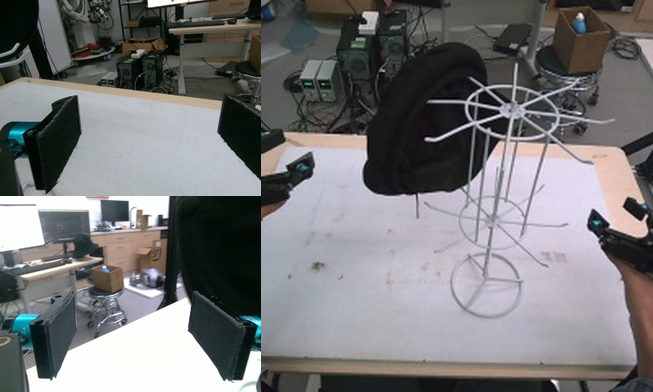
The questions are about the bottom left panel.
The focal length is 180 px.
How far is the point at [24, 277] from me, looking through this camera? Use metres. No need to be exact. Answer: 1.23
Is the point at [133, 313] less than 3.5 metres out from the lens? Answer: yes
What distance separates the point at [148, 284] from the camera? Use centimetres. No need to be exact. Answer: 269
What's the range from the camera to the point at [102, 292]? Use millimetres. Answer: 1524
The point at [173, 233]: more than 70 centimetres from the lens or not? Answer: yes
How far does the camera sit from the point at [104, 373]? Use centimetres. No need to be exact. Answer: 42
